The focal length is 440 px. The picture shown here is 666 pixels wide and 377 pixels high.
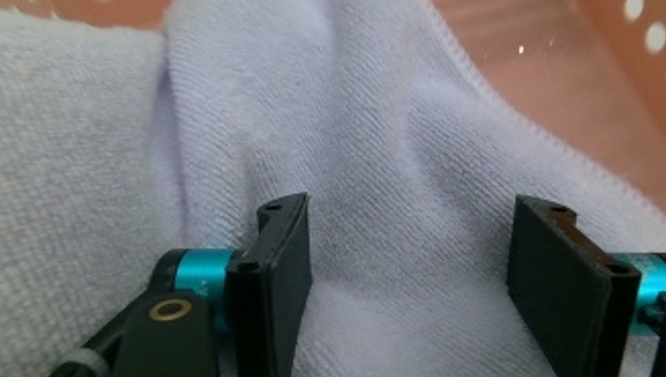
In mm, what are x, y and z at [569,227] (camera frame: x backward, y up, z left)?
(-82, -8, -46)

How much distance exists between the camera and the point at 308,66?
0.417 ft

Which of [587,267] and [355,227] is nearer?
[587,267]

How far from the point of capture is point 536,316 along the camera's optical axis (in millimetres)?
86

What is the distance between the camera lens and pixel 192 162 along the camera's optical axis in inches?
3.98

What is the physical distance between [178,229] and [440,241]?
0.203 ft

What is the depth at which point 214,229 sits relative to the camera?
98 mm

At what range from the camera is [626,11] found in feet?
0.499

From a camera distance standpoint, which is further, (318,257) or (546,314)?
(318,257)

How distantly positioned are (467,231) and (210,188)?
0.063m

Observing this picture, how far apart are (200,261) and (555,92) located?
0.139 metres

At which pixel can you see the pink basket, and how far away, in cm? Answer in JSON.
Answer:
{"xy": [650, 76], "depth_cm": 14.7}

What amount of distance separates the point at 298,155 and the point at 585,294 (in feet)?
0.239

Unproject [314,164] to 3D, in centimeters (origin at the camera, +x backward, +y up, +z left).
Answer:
(-11.5, 0.6, 0.5)

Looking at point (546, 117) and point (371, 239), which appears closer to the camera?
point (371, 239)

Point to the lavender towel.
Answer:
(396, 168)

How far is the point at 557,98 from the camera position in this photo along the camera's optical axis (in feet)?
0.516

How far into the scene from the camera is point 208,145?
4.05 inches

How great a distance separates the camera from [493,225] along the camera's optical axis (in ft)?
0.359
